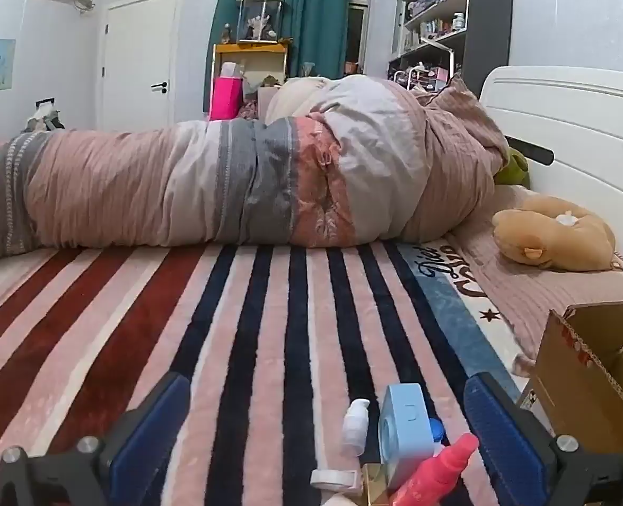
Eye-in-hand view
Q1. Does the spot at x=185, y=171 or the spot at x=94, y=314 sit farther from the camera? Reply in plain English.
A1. Farther: the spot at x=185, y=171

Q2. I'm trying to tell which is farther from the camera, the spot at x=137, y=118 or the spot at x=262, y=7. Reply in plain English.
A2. The spot at x=137, y=118 is more distant.

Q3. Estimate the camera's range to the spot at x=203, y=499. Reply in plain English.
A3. Close to 20.3 cm.

